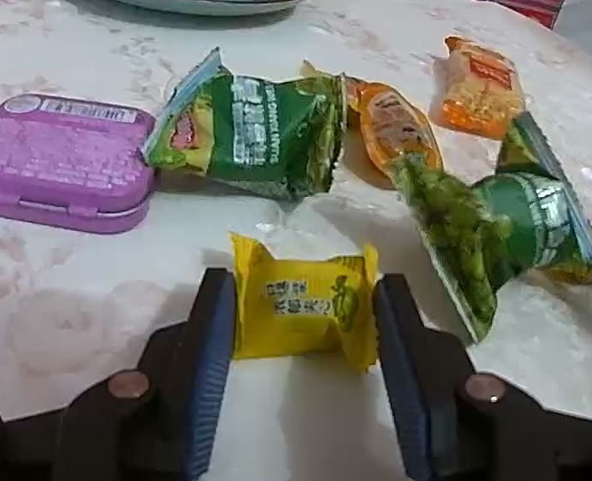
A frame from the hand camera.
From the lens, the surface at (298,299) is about 4.8 in away.
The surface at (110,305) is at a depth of 4.9 in.
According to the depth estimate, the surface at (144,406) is 3.0 in from the camera.
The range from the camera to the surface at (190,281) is 5.4 in.
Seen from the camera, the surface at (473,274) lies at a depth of 5.3 in.
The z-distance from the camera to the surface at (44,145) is 5.3 in.
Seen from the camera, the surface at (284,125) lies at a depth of 5.9 in.
